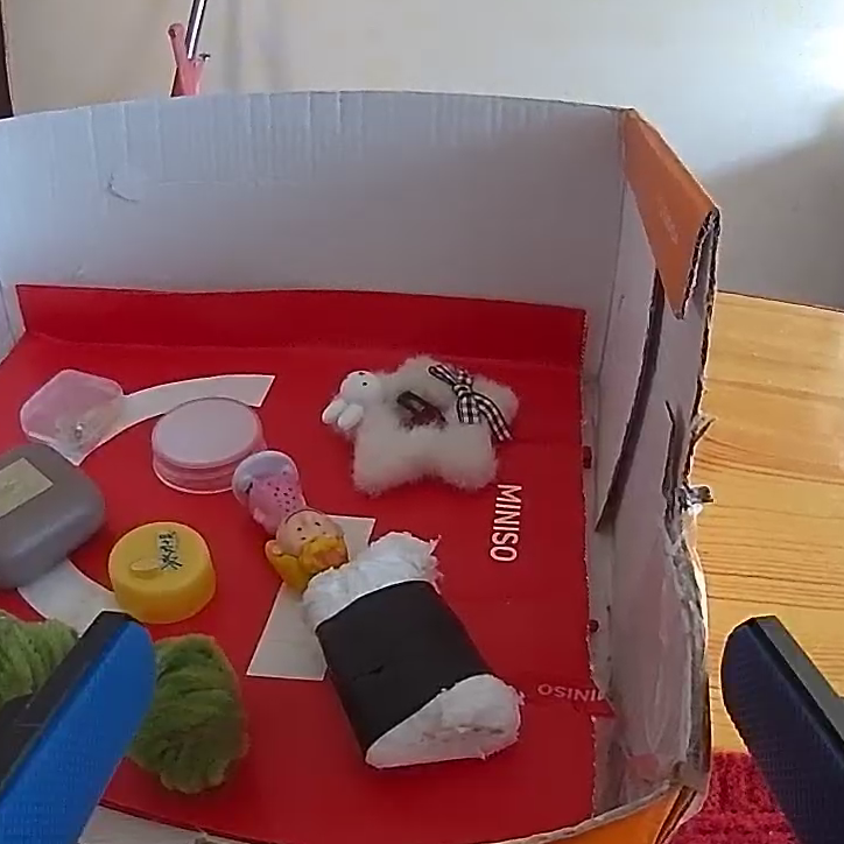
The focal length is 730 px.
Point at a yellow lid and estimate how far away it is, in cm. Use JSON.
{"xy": [157, 562], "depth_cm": 18.5}
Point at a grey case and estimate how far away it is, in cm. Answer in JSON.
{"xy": [28, 504], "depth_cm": 19.4}
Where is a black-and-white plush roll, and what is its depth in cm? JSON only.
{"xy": [416, 688], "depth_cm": 14.5}
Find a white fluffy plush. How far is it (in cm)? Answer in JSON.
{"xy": [455, 451], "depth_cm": 22.3}
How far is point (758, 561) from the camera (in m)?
0.202
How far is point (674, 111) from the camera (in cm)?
102.4
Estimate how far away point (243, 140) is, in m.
0.237
